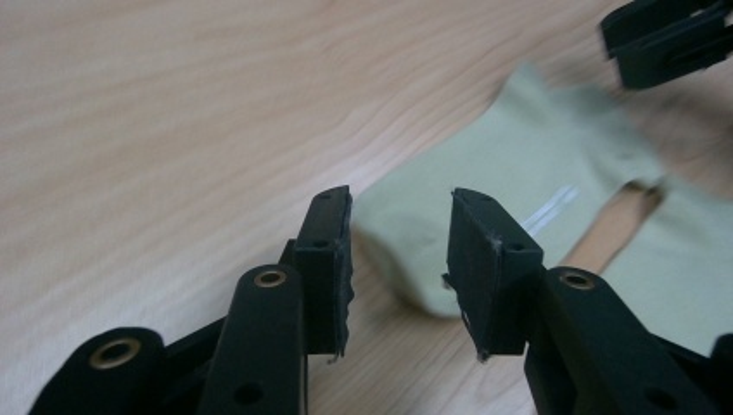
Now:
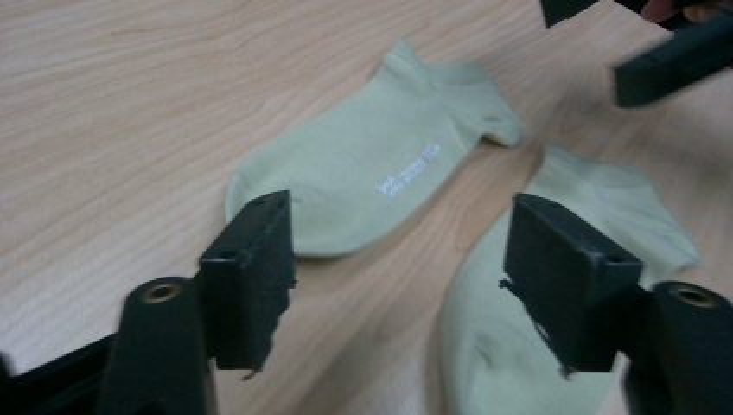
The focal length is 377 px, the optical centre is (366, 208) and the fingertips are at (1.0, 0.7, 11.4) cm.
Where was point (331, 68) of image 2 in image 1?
[420, 78]
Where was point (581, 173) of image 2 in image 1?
[715, 212]
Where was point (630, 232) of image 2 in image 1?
out of view
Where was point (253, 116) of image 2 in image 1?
[338, 128]
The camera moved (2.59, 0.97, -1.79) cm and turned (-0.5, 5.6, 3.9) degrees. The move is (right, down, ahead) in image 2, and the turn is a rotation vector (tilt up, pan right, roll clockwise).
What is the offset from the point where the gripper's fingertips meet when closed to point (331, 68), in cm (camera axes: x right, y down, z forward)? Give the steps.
Same point in image 1: (420, 78)
Lens distortion: small
Corrected for the turn = (420, 78) rotated by (0.5, -5.6, -3.9) degrees = (374, 73)
Parallax in x = 374 − 331 = 43 px
Pixels from centre = 374 − 366 = 8 px
Depth = (focal length × move right − pixels from centre × move ahead) ÷ parallax = (377 × 2.59 − 8 × (-1.79)) ÷ 43 = (976.43 − (-14.32)) ÷ 43 = 990.75 ÷ 43 = 23.0 cm
Right of the camera = (x − centre x) × depth ÷ focal length = (331 − 366) × 23.0 ÷ 377 = -2.1 cm
Down from the camera = (y − centre y) × depth ÷ focal length = (68 − 208) × 23.0 ÷ 377 = -8.5 cm
From the fingertips = (right, down, depth) − fingertips = (-2.1, -8.5, 23.0) − (1.0, 0.7, 11.4) = (-3.1, -9.2, 11.6) cm
Would the fingertips close on that exact spot? no
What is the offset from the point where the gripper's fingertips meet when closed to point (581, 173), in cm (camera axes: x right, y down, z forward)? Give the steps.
Same point in image 1: (715, 212)
Lens distortion: small
Corrected for the turn = (715, 212) rotated by (0.5, -5.6, -3.9) degrees = (652, 188)
Parallax in x = 652 − 581 = 71 px
Pixels from centre = 652 − 366 = 286 px
Depth = (focal length × move right − pixels from centre × move ahead) ÷ parallax = (377 × 2.59 − 286 × (-1.79)) ÷ 71 = (976.43 − (-511.94)) ÷ 71 = 1488.37 ÷ 71 = 21.0 cm
Right of the camera = (x − centre x) × depth ÷ focal length = (581 − 366) × 21.0 ÷ 377 = 12.0 cm
Down from the camera = (y − centre y) × depth ÷ focal length = (173 − 208) × 21.0 ÷ 377 = -1.9 cm
From the fingertips = (right, down, depth) − fingertips = (12.0, -1.9, 21.0) − (1.0, 0.7, 11.4) = (11.0, -2.6, 9.6) cm
Would the fingertips close on that exact spot? no
